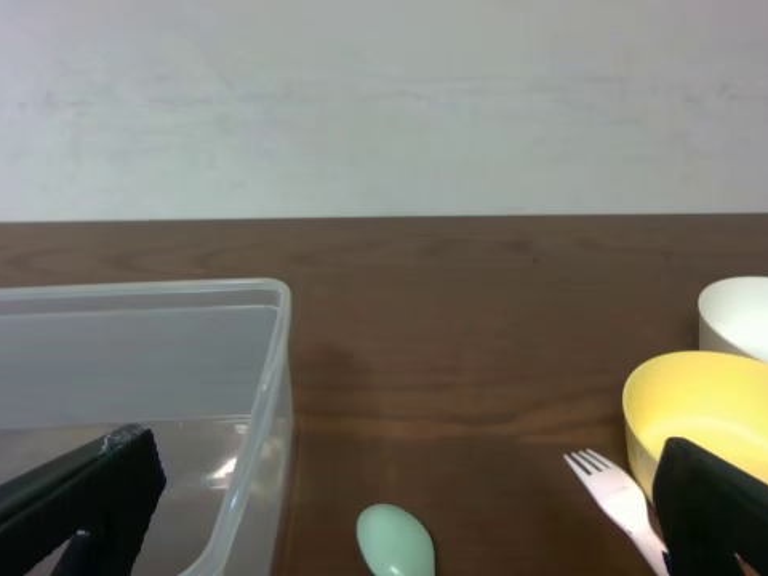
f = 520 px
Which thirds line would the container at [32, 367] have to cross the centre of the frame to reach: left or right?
Right
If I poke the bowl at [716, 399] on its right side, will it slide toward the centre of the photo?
Yes
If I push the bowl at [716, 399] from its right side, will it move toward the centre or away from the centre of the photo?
Toward the centre
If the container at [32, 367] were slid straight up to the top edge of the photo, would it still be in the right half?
No
